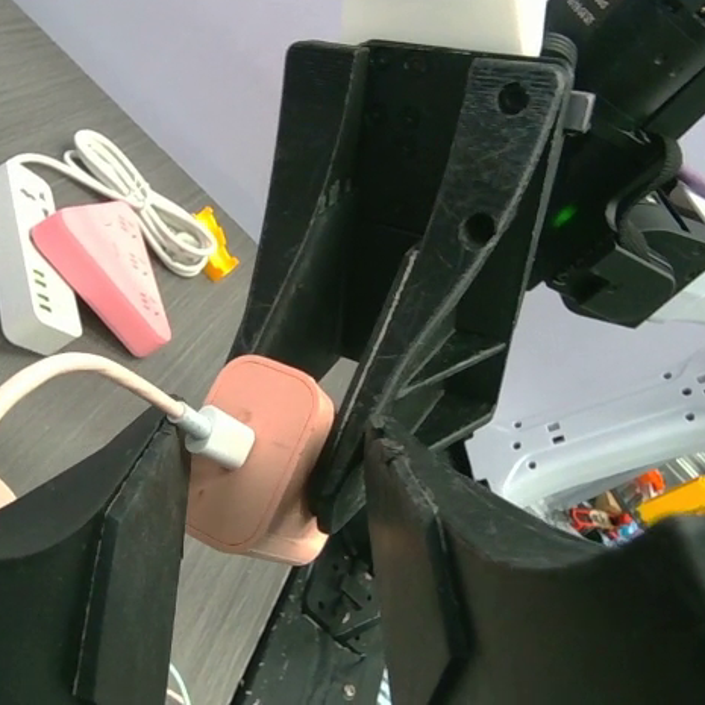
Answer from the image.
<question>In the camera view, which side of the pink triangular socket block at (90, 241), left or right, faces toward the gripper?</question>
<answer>right</answer>
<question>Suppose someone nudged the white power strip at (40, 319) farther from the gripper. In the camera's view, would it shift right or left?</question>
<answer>left</answer>
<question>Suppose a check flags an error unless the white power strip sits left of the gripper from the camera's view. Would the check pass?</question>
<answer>yes</answer>
